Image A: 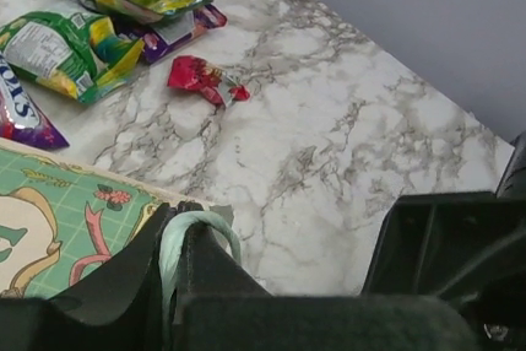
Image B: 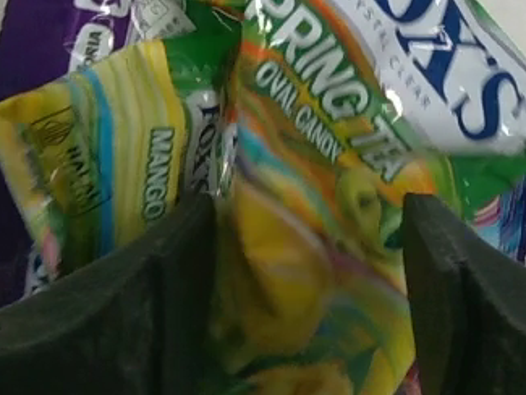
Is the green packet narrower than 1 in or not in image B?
No
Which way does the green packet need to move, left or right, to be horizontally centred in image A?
Right
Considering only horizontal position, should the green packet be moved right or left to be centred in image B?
Right
